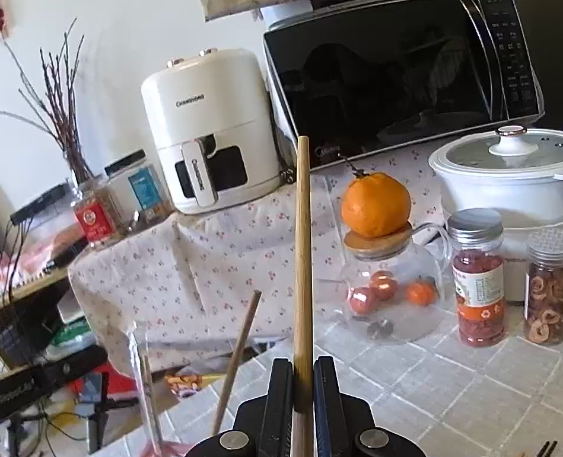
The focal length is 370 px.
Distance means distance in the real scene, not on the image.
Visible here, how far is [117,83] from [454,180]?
858 millimetres

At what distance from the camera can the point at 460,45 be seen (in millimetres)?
507

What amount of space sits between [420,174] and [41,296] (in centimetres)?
103.0

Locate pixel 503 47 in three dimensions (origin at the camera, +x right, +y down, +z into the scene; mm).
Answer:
(371, -328, 490)

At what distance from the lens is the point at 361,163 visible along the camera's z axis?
2.039 feet

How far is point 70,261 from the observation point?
758 millimetres

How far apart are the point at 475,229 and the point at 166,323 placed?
62.6 cm

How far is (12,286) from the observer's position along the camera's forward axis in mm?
765

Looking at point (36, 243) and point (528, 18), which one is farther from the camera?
point (36, 243)

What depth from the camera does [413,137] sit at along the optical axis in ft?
1.89

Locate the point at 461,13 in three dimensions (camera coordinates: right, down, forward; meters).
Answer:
(0.287, -0.373, 0.481)

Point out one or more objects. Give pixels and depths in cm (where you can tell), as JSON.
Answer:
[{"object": "orange", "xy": [374, 205], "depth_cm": 38.4}, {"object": "glass teapot", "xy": [389, 290]}, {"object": "white air fryer", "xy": [210, 131], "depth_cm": 62.8}, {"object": "long wooden chopstick", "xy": [302, 273], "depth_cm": 14.5}, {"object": "white cooking pot", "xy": [519, 178], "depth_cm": 31.6}, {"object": "microwave", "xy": [403, 77], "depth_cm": 53.8}]

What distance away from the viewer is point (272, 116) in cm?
69.5

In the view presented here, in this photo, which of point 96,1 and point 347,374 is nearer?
point 347,374

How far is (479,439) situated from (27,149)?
48.92 inches

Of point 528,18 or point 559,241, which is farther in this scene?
point 528,18

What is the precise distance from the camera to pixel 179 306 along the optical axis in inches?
28.22

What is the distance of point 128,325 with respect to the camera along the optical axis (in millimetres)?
745
